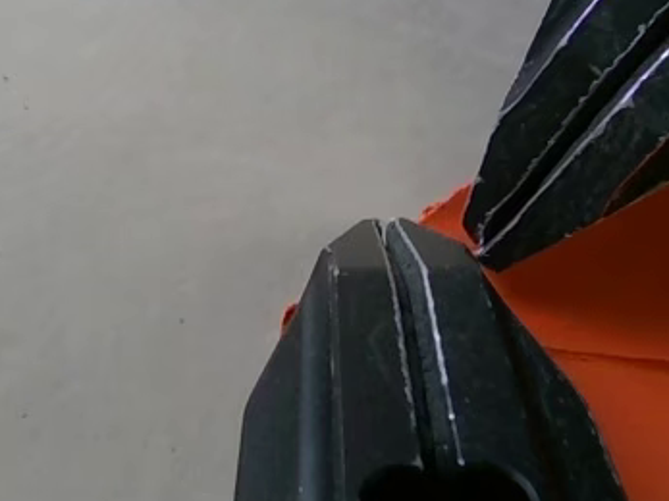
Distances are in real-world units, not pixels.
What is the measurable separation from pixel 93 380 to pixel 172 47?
5.5 centimetres

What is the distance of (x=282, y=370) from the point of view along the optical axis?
0.253 ft

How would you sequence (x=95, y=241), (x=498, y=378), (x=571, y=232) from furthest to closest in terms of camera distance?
1. (x=95, y=241)
2. (x=571, y=232)
3. (x=498, y=378)

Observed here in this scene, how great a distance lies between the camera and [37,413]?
0.326ft

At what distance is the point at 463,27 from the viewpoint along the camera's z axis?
0.12 m

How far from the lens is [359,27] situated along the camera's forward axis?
0.12 meters

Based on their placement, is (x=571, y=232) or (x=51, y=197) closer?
(x=571, y=232)

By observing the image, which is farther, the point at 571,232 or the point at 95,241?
the point at 95,241

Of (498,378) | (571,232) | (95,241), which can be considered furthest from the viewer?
(95,241)

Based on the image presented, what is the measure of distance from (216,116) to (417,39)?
0.110 ft

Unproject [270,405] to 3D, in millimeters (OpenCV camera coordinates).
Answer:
(-6, 14, 72)

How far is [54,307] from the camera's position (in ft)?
0.34

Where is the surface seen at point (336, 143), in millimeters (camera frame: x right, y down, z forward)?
(0, -16, 111)

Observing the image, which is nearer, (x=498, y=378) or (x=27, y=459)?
(x=498, y=378)

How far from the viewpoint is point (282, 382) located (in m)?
0.07

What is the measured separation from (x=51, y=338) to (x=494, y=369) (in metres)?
0.06

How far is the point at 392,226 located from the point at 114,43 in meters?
0.06

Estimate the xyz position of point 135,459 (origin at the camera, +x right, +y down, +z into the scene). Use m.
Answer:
(-0.025, 0.026, 0.096)

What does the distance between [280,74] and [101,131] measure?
1.15 inches

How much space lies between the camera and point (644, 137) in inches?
3.15

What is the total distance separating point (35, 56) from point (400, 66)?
60 mm

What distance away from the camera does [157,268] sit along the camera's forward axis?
106 millimetres

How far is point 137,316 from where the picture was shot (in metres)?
0.10
